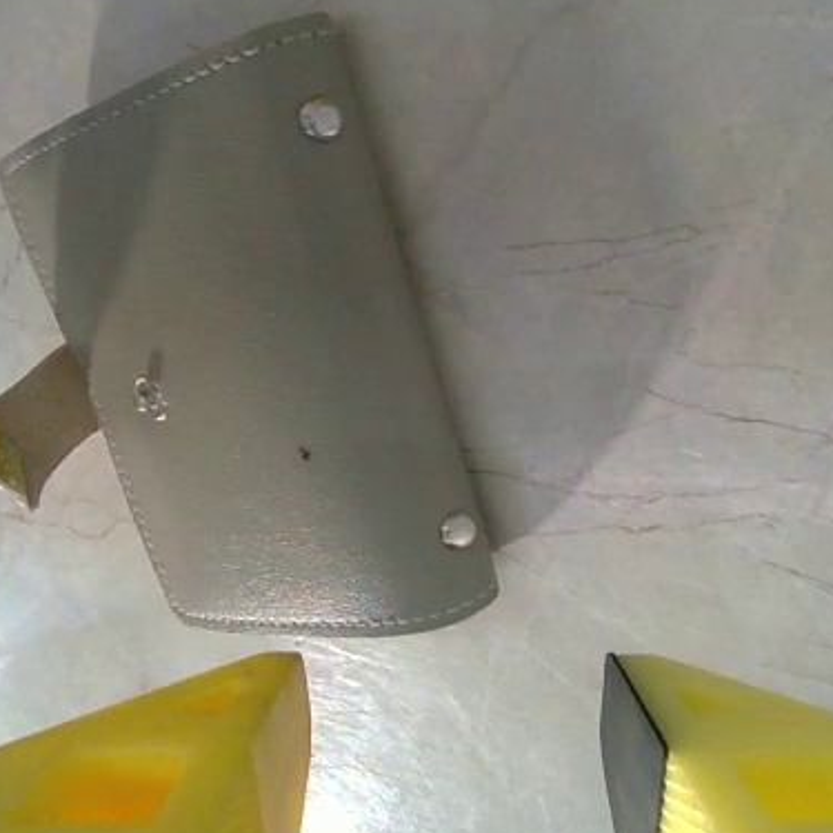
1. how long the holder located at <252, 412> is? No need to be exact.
~4 in
